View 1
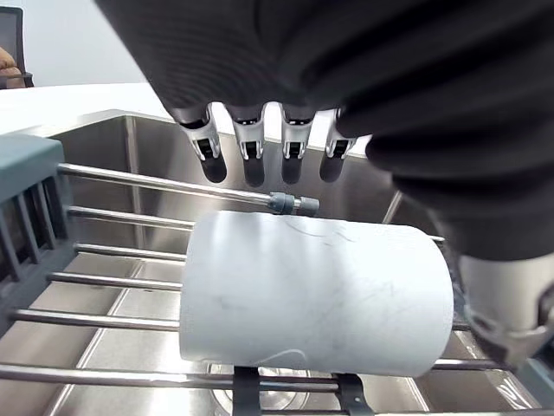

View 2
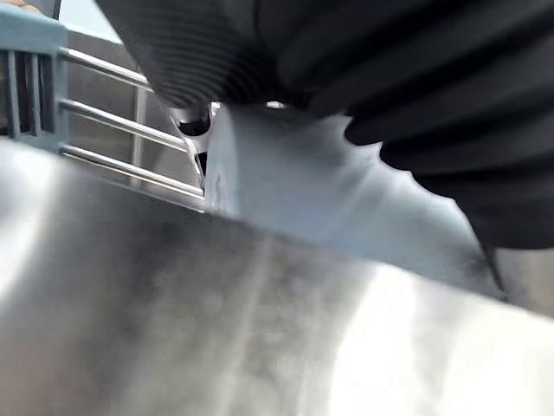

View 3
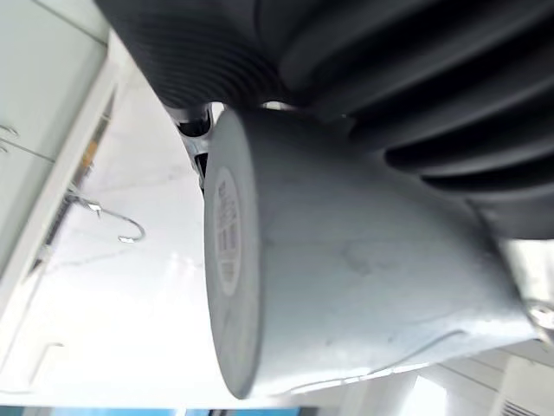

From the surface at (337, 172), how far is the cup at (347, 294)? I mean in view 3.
The estimated distance from the cup at (347, 294) to the surface at (337, 172) is 3.0 cm.

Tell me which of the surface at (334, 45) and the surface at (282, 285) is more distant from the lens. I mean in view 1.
Comparing the surface at (282, 285) and the surface at (334, 45), the more distant object is the surface at (282, 285).

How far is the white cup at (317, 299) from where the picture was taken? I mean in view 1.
The distance from the camera to the white cup at (317, 299) is 10.3 cm.

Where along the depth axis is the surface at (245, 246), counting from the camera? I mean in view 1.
The distance between the camera and the surface at (245, 246) comes out to 10.9 cm.

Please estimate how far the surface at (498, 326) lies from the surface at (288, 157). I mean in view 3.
A straight line from the surface at (498, 326) to the surface at (288, 157) would be 7.7 cm long.

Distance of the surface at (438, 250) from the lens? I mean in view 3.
The surface at (438, 250) appears at a camera distance of 7.0 cm.

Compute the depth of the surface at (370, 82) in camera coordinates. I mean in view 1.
Measured from the camera, the surface at (370, 82) is 5.7 cm away.

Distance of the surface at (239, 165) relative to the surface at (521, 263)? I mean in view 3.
A straight line from the surface at (521, 263) to the surface at (239, 165) would be 8.3 cm long.

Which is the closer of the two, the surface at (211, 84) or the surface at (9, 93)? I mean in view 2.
Measured from the camera, the closer of the surface at (211, 84) and the surface at (9, 93) is the surface at (211, 84).

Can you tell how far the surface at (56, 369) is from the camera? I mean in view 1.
From where the picture was taken, the surface at (56, 369) is about 9.9 cm away.

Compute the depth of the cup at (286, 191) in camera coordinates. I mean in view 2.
The distance between the lens and the cup at (286, 191) is 7.8 cm.

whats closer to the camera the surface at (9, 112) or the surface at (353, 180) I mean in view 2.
When the surface at (9, 112) and the surface at (353, 180) are compared by distance to the camera, the closer is the surface at (353, 180).

